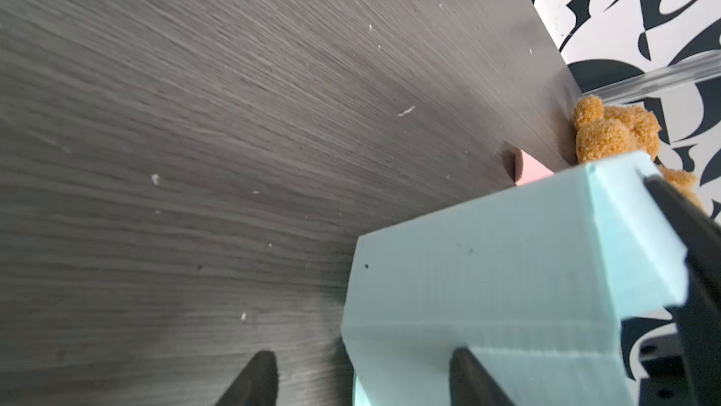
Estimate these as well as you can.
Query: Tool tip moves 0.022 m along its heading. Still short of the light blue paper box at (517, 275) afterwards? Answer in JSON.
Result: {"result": false}
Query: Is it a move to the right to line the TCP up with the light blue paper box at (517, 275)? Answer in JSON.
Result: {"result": true}
